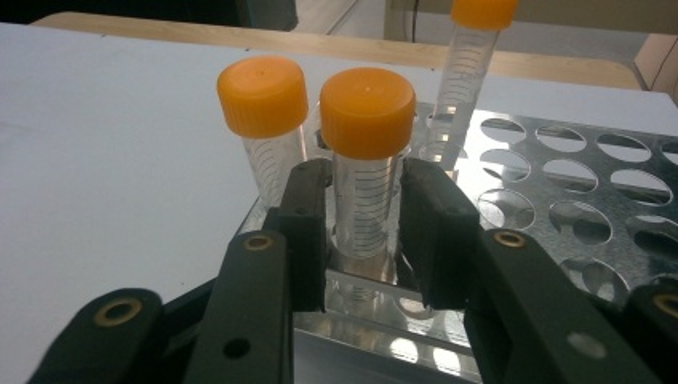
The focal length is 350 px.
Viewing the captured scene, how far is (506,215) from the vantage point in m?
0.117

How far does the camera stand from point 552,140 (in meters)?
0.150

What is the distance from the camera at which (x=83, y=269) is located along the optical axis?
7.71 inches

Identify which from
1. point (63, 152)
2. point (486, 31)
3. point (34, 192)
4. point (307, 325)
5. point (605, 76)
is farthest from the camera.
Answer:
point (605, 76)

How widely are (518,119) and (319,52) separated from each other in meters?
0.310

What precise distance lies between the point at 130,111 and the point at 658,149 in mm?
361

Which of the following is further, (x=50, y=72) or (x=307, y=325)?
(x=50, y=72)

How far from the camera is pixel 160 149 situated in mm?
268

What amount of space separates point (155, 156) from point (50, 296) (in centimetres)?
11.6

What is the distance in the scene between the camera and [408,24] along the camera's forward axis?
1.420 metres

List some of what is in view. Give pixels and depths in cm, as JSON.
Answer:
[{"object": "tube", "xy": [365, 172], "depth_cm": 7.0}, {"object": "metal rack", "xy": [576, 192], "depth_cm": 12.4}]

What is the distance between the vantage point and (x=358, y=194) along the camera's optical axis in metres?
0.076

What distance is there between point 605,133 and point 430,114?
0.073 meters

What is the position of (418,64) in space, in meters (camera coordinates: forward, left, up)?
(0.381, -0.087, 0.139)

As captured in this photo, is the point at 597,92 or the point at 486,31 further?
the point at 597,92

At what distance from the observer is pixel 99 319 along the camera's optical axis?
5.5 centimetres

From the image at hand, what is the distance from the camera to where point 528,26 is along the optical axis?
1995 millimetres

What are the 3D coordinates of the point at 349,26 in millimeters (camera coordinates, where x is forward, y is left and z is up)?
(2165, -67, 1033)
